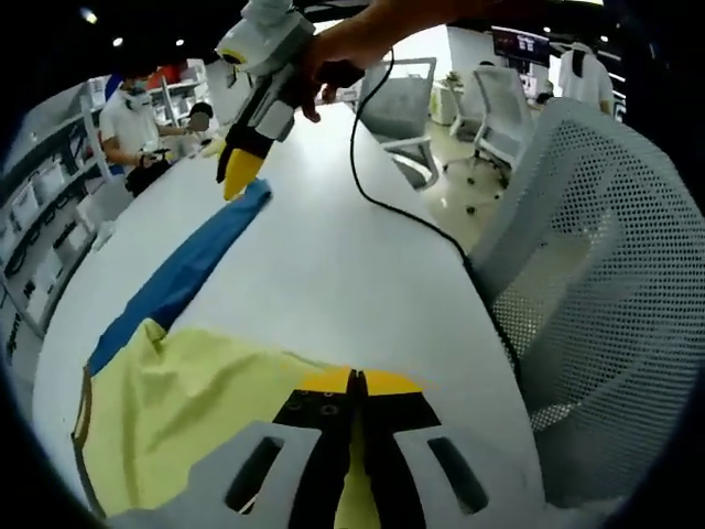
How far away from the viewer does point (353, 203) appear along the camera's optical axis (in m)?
0.29

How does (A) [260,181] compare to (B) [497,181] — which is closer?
(A) [260,181]

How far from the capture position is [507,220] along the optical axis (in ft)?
0.50

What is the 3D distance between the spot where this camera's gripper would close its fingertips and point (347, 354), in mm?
26

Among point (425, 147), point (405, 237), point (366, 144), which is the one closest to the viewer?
point (405, 237)

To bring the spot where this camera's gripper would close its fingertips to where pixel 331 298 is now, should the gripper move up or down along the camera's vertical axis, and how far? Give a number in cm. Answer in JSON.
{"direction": "up", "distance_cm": 2.4}

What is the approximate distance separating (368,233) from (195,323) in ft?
0.65

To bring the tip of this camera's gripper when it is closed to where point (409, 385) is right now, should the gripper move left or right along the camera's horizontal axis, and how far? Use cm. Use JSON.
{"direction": "right", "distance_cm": 2.5}

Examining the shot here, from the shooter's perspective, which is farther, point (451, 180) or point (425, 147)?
point (451, 180)

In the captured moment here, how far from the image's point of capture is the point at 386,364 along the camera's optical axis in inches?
5.52

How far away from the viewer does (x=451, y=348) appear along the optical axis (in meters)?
0.14

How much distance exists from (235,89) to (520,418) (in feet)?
17.56

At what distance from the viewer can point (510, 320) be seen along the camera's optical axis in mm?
152

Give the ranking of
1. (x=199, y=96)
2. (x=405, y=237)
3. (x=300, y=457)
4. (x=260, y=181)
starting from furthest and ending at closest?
(x=199, y=96)
(x=260, y=181)
(x=405, y=237)
(x=300, y=457)

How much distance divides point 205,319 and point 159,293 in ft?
0.35

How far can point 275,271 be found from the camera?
21.5 cm

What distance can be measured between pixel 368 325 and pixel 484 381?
90 millimetres

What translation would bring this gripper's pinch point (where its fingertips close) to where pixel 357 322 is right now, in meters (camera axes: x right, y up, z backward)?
(0.003, 0.008, -0.042)

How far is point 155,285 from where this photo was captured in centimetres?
22.1

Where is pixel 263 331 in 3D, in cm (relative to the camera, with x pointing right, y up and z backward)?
(-7.3, -5.2, -16.8)

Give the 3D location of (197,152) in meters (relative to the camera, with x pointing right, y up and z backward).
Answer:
(-0.990, 0.693, -1.083)

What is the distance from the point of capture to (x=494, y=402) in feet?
0.35

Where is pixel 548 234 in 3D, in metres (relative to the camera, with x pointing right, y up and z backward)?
(0.138, 0.022, -0.126)

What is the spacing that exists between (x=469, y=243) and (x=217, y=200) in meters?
1.33

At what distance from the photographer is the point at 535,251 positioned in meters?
0.14

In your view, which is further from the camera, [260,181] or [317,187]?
[260,181]

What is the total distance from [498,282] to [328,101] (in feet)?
0.85
